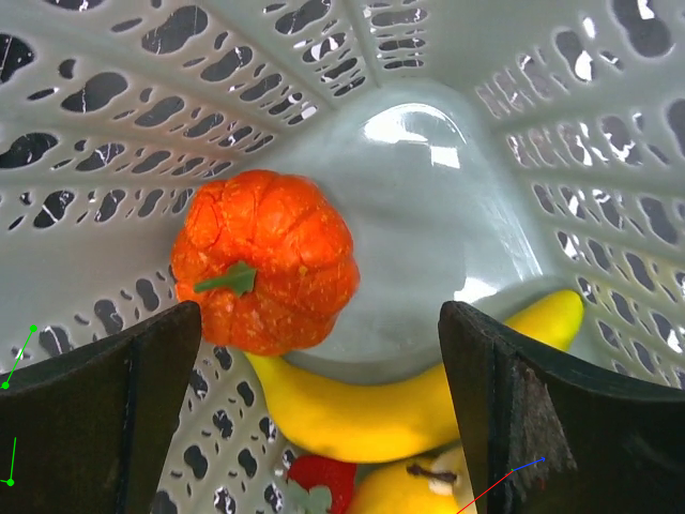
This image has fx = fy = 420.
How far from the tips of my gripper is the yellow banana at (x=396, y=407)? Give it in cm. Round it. The distance separating the yellow banana at (x=396, y=407) from the fingertips is 7 cm.
